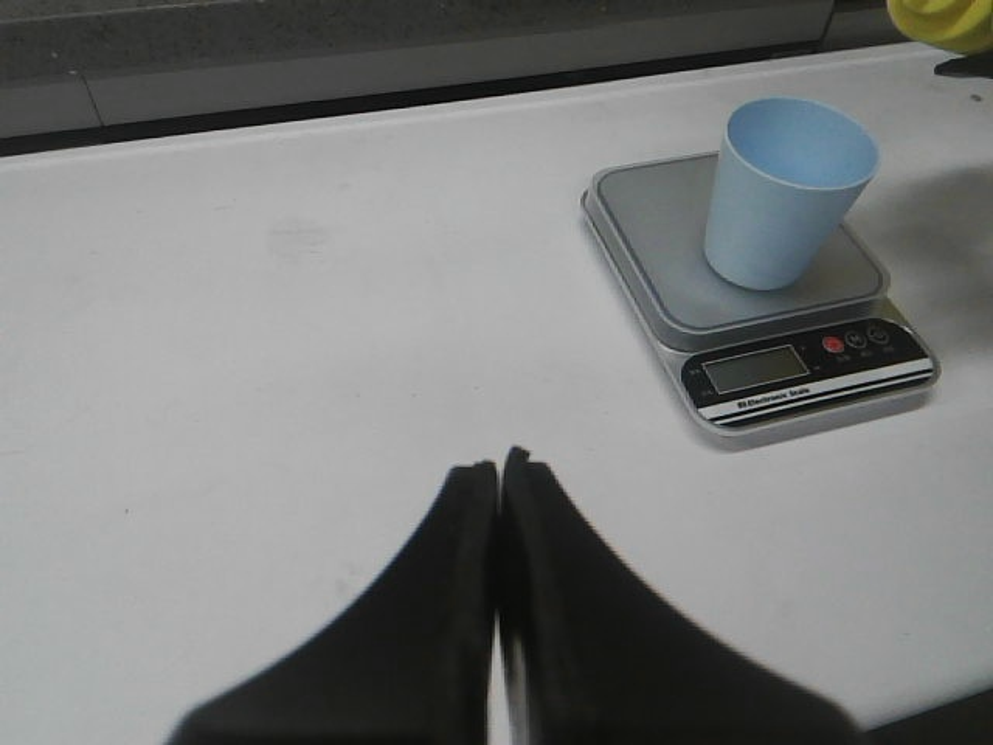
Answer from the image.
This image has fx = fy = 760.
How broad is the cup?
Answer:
7.0 cm
